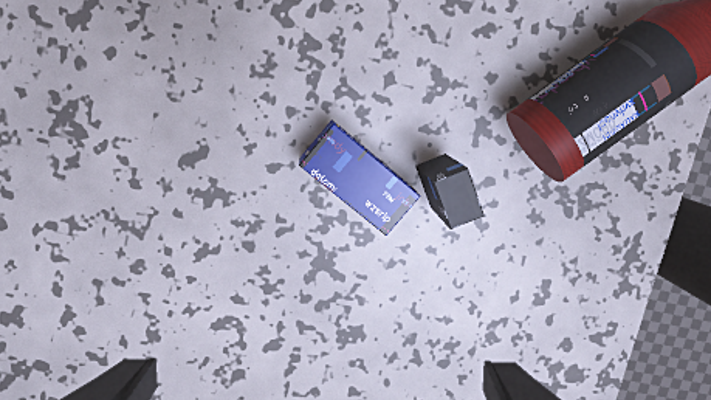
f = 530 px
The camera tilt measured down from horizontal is 75°.
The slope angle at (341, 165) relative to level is 0°.
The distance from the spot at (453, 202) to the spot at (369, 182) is 2 inches.
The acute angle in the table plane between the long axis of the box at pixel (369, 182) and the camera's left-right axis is 41°.
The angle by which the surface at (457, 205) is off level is 0°.
